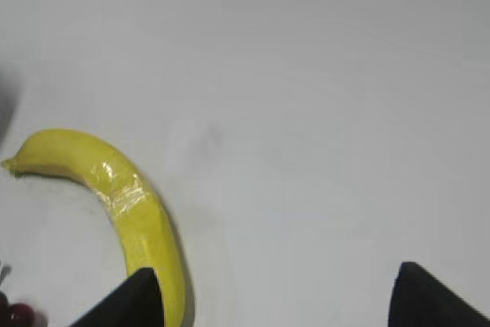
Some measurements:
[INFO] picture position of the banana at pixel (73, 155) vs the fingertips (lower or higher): higher
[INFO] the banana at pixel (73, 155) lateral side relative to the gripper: left
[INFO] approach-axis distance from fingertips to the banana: 0.184 metres
